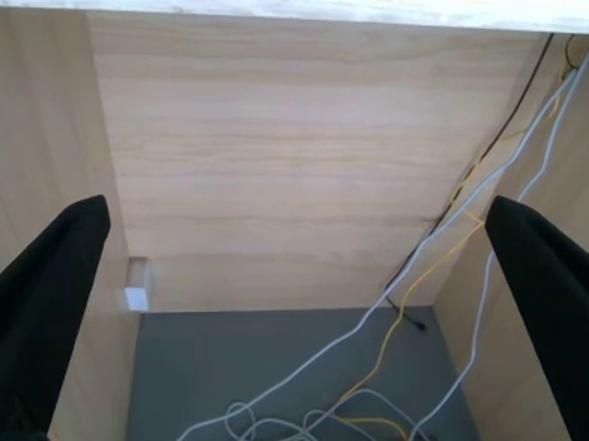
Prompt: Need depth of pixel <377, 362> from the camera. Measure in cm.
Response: Roughly 108.8 centimeters.

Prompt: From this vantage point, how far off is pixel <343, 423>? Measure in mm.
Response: That's 1001 millimeters.

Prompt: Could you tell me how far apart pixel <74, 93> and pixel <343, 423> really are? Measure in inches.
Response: It comes to 31.2 inches.

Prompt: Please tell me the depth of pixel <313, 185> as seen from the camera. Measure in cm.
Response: 89.2 centimeters, roughly.

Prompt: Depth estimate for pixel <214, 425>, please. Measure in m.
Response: Pixel <214, 425> sits about 0.963 meters away.

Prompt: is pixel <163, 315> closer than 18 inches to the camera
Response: No

